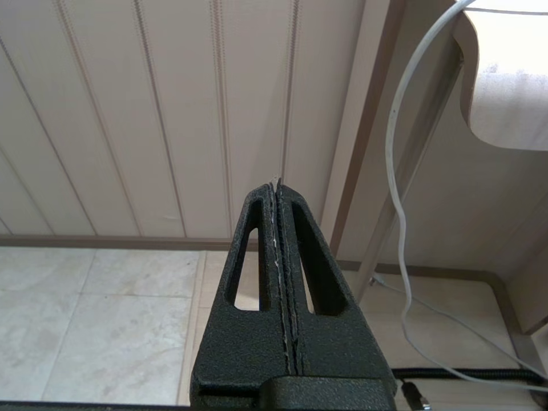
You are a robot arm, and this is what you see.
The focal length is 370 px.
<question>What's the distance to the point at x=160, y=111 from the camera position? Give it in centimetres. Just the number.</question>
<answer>69.8</answer>
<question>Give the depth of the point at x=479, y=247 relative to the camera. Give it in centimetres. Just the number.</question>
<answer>91.7</answer>
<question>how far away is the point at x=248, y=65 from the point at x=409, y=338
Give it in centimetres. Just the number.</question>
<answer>68.1</answer>
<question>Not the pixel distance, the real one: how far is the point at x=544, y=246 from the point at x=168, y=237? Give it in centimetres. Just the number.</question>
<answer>87.8</answer>
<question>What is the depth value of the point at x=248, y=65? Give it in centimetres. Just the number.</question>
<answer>63.9</answer>
